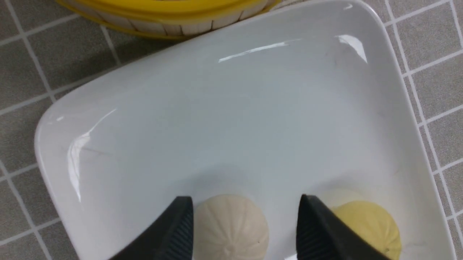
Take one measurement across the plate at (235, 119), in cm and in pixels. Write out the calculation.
True span ≈ 25.8 cm
Edges: (63, 224), (415, 120)
Apparent span = √((415 − 63)² + (224 − 120)²) = 367 px
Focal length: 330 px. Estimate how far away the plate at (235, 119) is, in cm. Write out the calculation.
Distance = focal length × true span / apparent span = 330 × 25.8 / 367 = 23.2 cm
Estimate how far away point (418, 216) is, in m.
0.246
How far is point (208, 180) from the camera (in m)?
0.228
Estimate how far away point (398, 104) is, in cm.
24.8
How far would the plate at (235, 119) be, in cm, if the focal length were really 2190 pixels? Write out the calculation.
Distance = focal length × true span / apparent span = 2190 × 25.8 / 367 = 154.0 cm
